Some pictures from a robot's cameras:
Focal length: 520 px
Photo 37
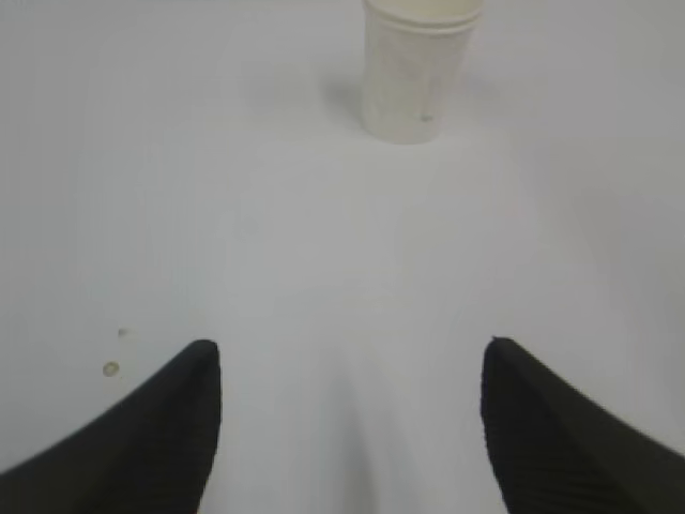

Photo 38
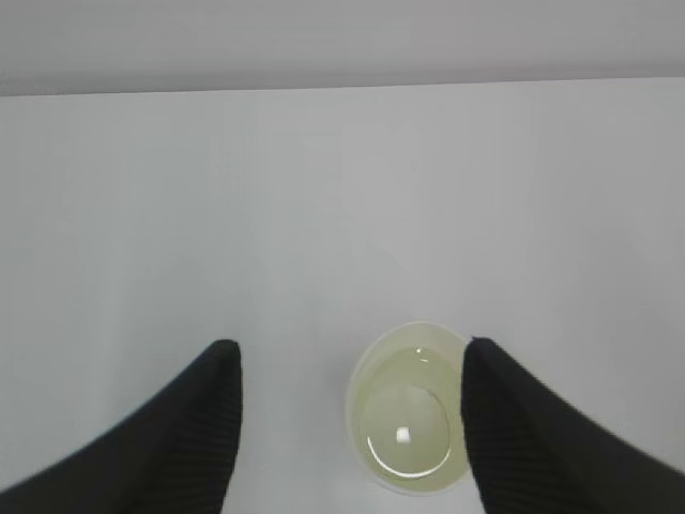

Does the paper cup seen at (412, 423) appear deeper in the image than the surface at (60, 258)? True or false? false
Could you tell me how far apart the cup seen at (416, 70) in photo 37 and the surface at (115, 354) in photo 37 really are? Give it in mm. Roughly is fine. 219
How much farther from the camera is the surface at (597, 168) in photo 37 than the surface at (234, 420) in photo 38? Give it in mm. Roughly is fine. 232
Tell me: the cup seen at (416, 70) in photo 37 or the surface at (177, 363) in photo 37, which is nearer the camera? surface at (177, 363) in photo 37
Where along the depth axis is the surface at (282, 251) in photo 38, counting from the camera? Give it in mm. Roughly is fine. 384
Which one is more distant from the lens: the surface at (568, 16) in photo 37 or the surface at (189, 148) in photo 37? surface at (568, 16) in photo 37
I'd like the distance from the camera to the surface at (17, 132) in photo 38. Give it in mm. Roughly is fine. 439
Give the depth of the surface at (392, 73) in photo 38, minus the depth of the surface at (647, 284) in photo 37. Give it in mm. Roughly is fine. 222
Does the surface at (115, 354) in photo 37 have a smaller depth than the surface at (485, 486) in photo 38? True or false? false
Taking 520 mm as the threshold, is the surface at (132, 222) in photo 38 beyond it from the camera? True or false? false
